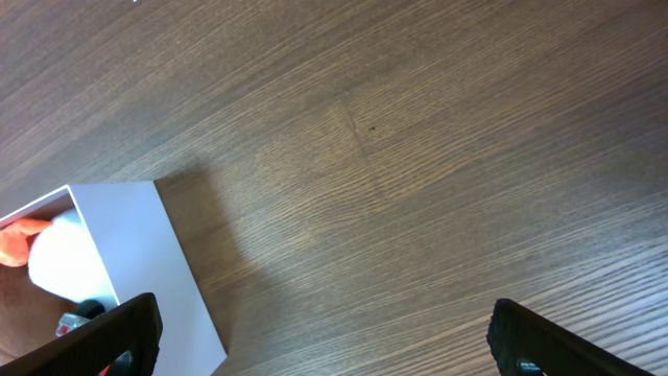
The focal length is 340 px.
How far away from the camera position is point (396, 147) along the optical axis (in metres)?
0.294

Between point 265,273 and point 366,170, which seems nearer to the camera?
point 366,170

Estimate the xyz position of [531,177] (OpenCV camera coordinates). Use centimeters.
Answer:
(16.4, -0.8, 27.5)

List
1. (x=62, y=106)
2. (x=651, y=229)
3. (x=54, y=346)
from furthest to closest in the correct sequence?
(x=62, y=106) > (x=651, y=229) > (x=54, y=346)

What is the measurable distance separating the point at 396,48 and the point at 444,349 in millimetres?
264

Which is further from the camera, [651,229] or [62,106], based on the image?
[62,106]

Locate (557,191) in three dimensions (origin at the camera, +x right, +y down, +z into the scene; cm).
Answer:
(18.4, 0.4, 27.2)

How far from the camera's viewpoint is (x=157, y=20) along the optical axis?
0.329 metres

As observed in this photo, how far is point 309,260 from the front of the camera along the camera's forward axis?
313 millimetres

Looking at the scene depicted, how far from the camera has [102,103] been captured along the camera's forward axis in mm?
345

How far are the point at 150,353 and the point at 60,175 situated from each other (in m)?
0.366

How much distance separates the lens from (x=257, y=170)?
1.042 ft

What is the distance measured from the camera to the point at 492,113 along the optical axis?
0.278m

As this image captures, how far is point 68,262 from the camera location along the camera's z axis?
0.912 ft

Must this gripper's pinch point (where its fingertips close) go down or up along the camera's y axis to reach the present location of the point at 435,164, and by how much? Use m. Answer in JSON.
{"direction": "up", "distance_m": 0.054}

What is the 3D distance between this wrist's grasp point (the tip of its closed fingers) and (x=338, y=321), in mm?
233

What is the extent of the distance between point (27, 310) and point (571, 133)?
48.0 centimetres

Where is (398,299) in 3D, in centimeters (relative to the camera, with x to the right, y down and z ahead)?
(6.0, 10.0, 30.0)

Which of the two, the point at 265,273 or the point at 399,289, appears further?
the point at 265,273

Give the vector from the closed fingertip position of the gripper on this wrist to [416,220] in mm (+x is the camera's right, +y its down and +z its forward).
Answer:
(75, -5, 199)

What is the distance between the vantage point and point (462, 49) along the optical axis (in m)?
0.280

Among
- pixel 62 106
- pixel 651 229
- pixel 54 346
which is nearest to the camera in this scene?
pixel 54 346

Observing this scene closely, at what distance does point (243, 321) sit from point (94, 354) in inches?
11.03

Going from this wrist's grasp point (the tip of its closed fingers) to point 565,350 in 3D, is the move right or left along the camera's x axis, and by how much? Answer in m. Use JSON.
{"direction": "right", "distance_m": 0.047}

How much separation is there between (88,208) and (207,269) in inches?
4.70

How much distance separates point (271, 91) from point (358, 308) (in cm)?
21.3

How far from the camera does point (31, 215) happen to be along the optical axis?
27.7 centimetres
